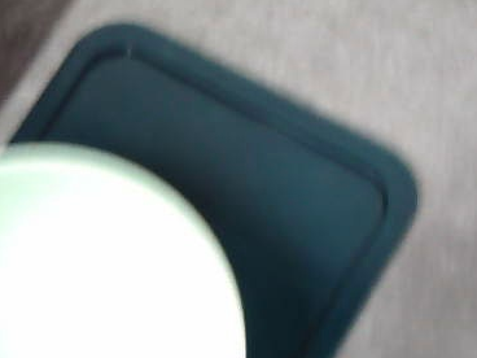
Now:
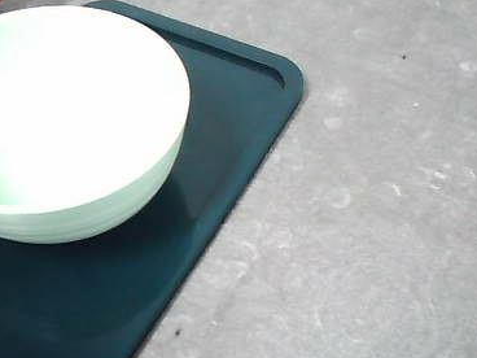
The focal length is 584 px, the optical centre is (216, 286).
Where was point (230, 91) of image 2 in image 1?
[305, 210]
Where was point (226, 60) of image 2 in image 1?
[302, 146]
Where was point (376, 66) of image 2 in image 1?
out of view
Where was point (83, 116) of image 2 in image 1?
[93, 289]
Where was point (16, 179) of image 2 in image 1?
out of view
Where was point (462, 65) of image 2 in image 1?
out of view
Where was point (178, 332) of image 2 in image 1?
out of view
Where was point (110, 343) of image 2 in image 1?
out of view
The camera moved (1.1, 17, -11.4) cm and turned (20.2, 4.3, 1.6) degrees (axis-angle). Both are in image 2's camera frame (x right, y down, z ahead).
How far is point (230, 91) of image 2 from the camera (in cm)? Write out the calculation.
Same point in image 1: (305, 210)
Lens distortion: small
With the camera's turn undone = (305, 210) rotated by (-20.2, -4.3, -1.6) degrees = (262, 416)
Shift in y = 416 − 91 = 325 px
Pixels from centre = 416 − 286 = 130 px
Depth = (focal length × move down − pixels from centre × move ahead) / shift = (584 × 17 − 130 × (-11.4)) / 325 = (9928 − (-1482)) / 325 = 11410 / 325 = 35.1 cm
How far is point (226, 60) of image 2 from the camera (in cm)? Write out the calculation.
Same point in image 1: (302, 146)
Lens distortion: small
With the camera's turn undone = (302, 146) rotated by (-20.2, -4.3, -1.6) degrees = (255, 353)
Shift in y = 353 − 60 = 293 px
Pixels from centre = 353 − 286 = 67 px
Depth = (focal length × move down − pixels from centre × move ahead) / shift = (584 × 17 − 67 × (-11.4)) / 293 = (9928 − (-763.8)) / 293 = 10691.8 / 293 = 36.5 cm
